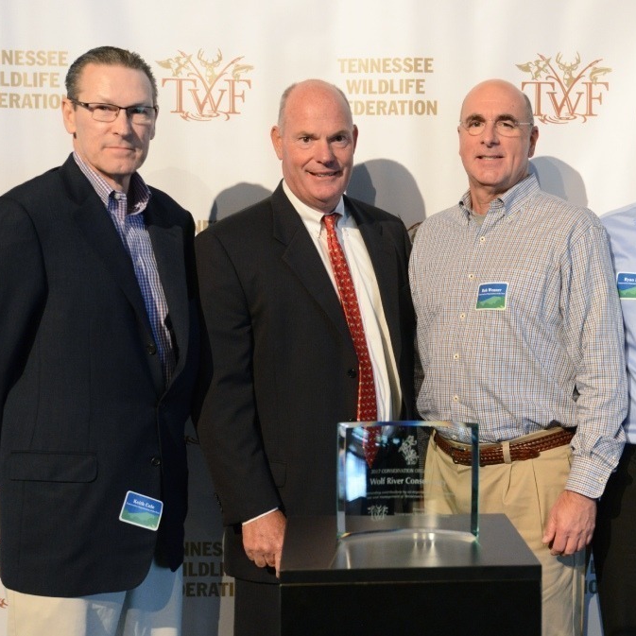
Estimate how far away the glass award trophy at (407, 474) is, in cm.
150.4
